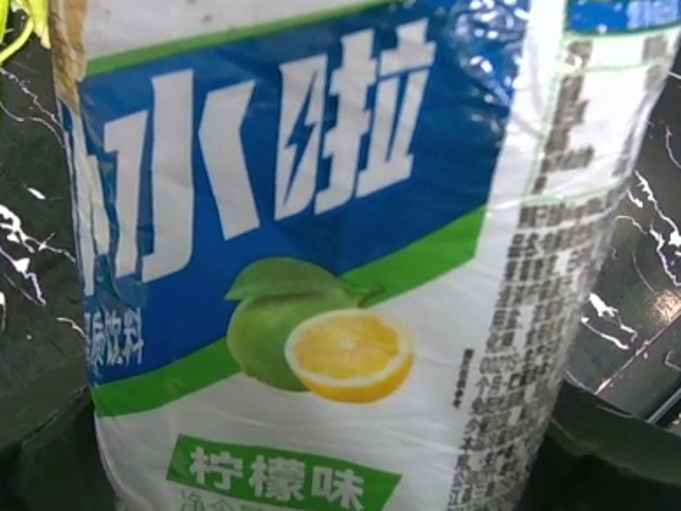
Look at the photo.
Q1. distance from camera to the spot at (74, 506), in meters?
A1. 0.093 meters

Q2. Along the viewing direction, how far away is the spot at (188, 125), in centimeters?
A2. 6.2 centimeters

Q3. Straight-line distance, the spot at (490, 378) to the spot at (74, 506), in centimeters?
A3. 6.1 centimeters

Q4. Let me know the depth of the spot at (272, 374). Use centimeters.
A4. 7.0 centimeters

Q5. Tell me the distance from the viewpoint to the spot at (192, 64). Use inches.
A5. 2.3 inches

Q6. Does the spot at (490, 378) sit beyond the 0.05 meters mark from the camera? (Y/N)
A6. Y

